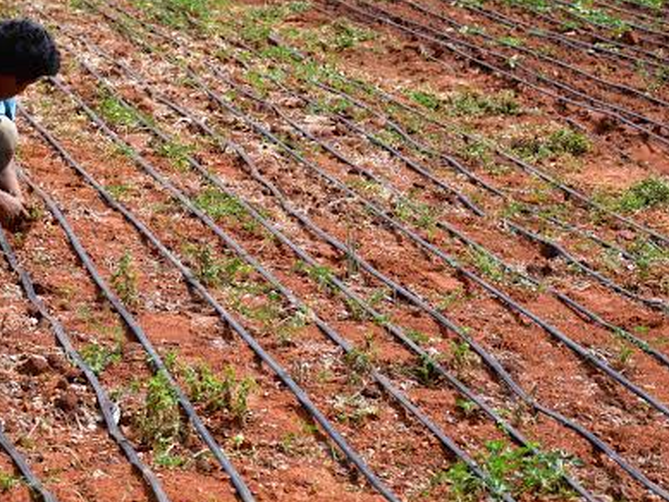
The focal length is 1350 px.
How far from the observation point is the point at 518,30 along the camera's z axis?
9942mm

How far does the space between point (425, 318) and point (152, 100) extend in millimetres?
2934

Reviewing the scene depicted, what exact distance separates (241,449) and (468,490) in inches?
25.7

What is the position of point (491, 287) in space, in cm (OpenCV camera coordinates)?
(60, 14, 527)

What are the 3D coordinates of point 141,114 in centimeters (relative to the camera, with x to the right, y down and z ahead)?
(-102, -72, 705)

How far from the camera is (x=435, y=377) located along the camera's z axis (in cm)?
449

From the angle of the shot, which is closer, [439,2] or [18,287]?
[18,287]

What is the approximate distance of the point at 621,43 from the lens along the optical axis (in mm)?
9768

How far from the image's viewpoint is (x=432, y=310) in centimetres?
499

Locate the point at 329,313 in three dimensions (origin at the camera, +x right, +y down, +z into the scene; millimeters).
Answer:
(-19, 228, 4904)

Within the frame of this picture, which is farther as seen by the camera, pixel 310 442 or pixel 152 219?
pixel 152 219

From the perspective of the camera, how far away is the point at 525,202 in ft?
21.0

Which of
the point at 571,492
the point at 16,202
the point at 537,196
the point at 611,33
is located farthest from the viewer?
the point at 611,33

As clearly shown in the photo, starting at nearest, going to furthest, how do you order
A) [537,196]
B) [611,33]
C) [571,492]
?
[571,492] → [537,196] → [611,33]

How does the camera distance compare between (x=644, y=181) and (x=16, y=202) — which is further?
(x=644, y=181)

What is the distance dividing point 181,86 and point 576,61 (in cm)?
296

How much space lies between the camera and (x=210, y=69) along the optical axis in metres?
8.11

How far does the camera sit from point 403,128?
7.32 m

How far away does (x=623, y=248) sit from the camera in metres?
5.89

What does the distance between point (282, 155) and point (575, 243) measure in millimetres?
1581

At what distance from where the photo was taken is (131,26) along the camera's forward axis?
898 cm

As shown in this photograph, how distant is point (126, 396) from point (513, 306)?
5.54ft

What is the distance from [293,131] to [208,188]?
1.09 meters
